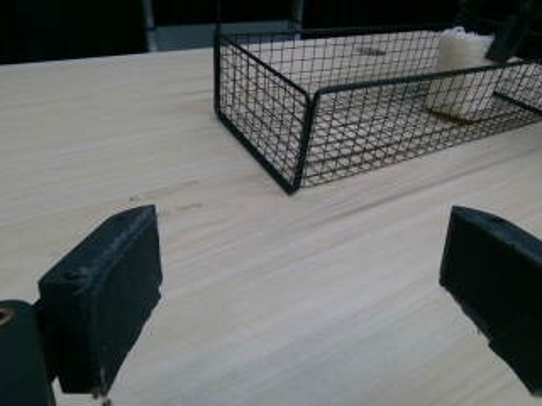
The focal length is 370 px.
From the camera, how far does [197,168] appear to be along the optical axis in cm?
29.8

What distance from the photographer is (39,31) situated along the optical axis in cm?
120.7

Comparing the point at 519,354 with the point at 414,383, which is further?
the point at 414,383

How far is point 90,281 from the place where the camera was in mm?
64

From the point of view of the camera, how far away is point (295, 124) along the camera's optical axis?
368 millimetres

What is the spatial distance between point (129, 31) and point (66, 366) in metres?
1.66

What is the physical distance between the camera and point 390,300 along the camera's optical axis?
20.9 centimetres

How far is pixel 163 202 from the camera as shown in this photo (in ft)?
0.86

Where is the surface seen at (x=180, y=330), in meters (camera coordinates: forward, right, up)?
(0.185, -0.046, -0.065)

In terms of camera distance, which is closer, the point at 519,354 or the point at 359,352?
the point at 519,354

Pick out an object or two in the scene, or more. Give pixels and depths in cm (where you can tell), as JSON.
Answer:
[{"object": "basket", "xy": [283, 119]}, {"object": "loofah", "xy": [461, 71], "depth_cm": 31.7}]

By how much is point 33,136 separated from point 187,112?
138 millimetres

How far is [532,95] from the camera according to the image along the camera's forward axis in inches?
18.73

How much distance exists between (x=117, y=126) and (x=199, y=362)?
24.9cm

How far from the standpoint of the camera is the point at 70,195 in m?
0.26

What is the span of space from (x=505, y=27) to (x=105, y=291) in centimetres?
41.3

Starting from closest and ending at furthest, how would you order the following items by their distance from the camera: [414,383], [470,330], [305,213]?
[414,383], [470,330], [305,213]

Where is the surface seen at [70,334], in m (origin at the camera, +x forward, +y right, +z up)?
(0.064, -0.035, -0.023)
